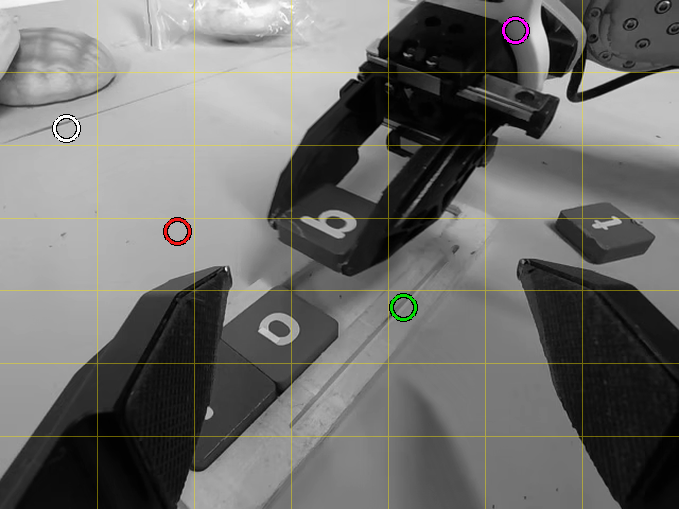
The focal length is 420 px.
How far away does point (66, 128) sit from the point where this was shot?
~26.4 centimeters
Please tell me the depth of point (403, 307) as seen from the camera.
~15.9 centimeters
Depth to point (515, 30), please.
~15.0 centimeters
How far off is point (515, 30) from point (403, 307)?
~11.1 centimeters
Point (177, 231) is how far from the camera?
~18.9 centimeters
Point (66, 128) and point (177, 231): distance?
~14.6 centimeters
